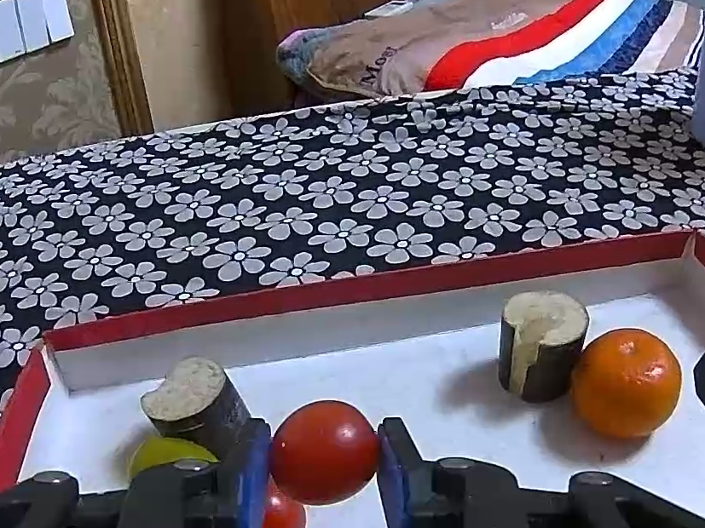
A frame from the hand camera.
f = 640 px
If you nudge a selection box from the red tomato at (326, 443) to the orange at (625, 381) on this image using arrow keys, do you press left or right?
Right
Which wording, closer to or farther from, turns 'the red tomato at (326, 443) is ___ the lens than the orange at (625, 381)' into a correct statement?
Closer to
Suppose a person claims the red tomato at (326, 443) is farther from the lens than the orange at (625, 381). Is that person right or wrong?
Wrong
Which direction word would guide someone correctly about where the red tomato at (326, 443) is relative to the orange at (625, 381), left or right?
Left
